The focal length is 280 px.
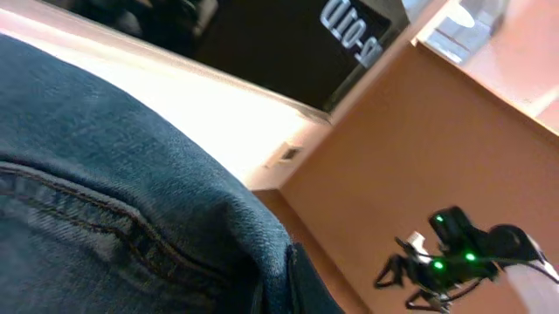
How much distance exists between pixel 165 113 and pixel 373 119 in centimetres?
74.5

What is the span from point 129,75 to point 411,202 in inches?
36.26

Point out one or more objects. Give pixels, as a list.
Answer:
- denim (114,217)

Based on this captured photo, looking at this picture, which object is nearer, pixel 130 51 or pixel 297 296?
pixel 297 296

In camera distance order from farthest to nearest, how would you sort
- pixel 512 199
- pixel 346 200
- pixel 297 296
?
pixel 346 200
pixel 512 199
pixel 297 296

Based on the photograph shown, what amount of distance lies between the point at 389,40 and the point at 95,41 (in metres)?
0.936

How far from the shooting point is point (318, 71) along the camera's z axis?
92.3 centimetres

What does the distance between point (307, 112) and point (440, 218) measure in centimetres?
55.5

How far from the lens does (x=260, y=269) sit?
7.4cm

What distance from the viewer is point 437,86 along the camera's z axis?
961mm

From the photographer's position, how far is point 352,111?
1.098m

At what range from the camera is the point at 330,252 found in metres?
1.117

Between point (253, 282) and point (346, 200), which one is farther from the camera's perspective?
point (346, 200)

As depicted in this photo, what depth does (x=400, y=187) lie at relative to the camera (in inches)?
39.44

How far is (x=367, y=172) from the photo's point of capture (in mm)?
1060

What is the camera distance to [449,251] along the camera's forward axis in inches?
20.75

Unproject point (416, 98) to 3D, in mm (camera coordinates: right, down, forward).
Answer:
(475, -207, 990)

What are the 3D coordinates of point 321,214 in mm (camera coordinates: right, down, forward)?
(165, 227, 1142)
